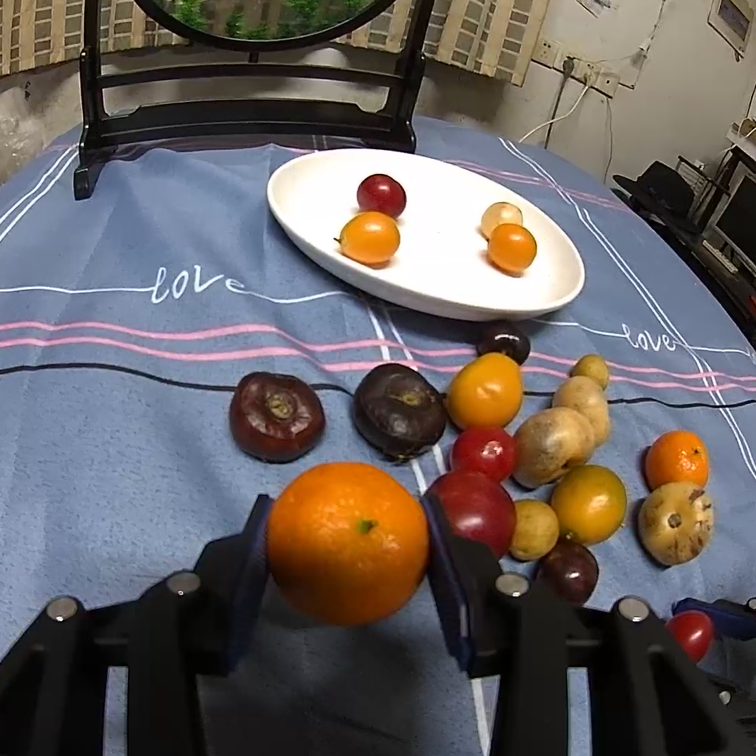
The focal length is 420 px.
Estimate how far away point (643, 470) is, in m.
0.213
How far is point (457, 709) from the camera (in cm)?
12.4
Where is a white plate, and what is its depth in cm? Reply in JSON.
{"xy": [439, 272], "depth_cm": 29.0}
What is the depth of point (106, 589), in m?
0.131
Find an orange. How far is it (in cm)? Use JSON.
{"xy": [348, 537], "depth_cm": 9.2}
